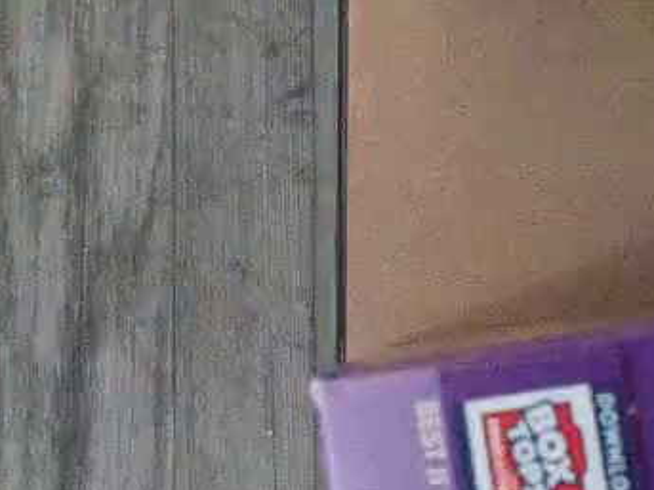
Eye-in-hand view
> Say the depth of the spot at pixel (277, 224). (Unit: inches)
Roughly 15.3 inches.
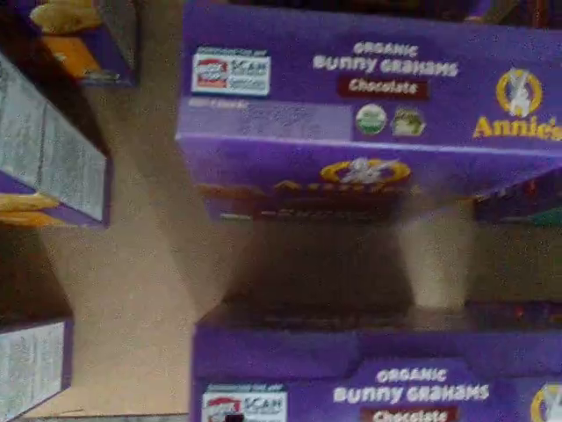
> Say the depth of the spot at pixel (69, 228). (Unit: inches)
Roughly 14.1 inches.
